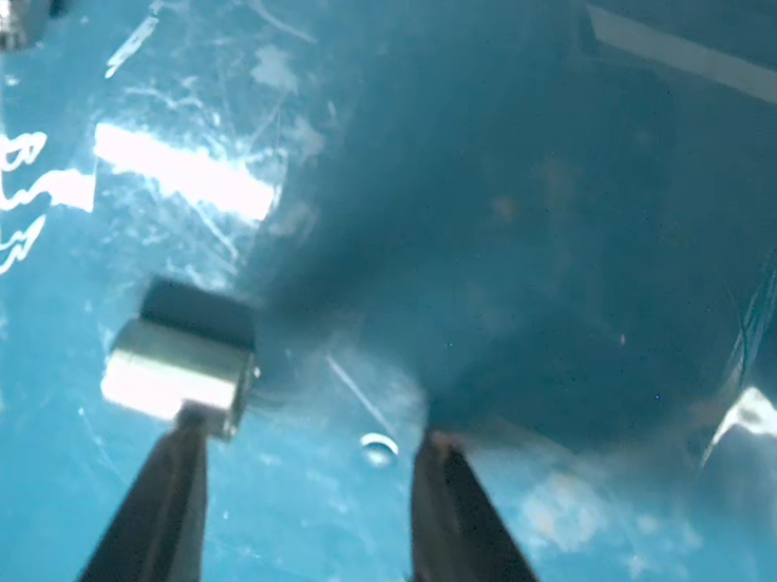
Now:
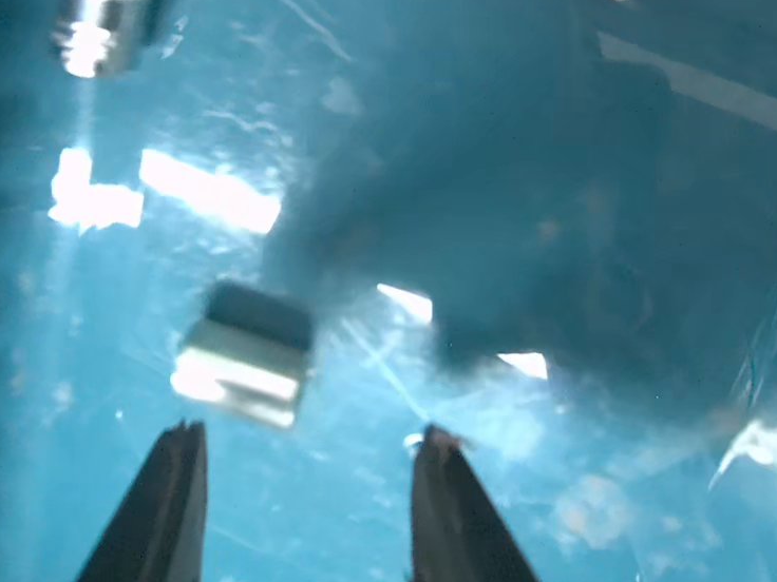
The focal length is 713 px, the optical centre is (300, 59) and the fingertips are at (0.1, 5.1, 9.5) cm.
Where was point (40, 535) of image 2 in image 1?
out of view
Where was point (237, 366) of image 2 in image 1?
[172, 368]
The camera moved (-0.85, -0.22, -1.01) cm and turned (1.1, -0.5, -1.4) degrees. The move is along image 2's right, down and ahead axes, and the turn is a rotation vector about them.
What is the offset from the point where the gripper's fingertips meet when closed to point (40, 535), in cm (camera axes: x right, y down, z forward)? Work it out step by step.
In image 1: out of view, so can't triangulate
Depth ≈ 13.7 cm
Right of the camera ≈ -5.0 cm
Down from the camera ≈ 8.6 cm
From the fingertips = (right, down, depth) − fingertips = (-5.0, 8.6, 13.7) − (0.1, 5.1, 9.5) = (-5.1, 3.5, 4.2) cm
Is that point where the fingertips would close? no
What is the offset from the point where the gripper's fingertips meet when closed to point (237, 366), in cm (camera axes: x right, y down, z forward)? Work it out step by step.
In image 1: (172, 368)
Lens distortion: small
Corrected for the turn = (172, 368) rotated by (-1.1, 0.5, 1.4) degrees = (170, 381)
Parallax in x = 170 − 237 = -67 px
Pixels from centre = 170 − 300 = -130 px
Depth = (focal length × move right − pixels from centre × move ahead) ÷ parallax = (713 × (-0.85) − (-130) × (-1.01)) ÷ (-67) = (-606.05 − 131.3) ÷ (-67) = -737.35 ÷ (-67) = 11.0 cm
Right of the camera ≈ -1.0 cm
Down from the camera ≈ 4.4 cm
From the fingertips = (right, down, depth) − fingertips = (-1.0, 4.4, 11.0) − (0.1, 5.1, 9.5) = (-1.1, -0.7, 1.5) cm
Is that point where the fingertips would close? no
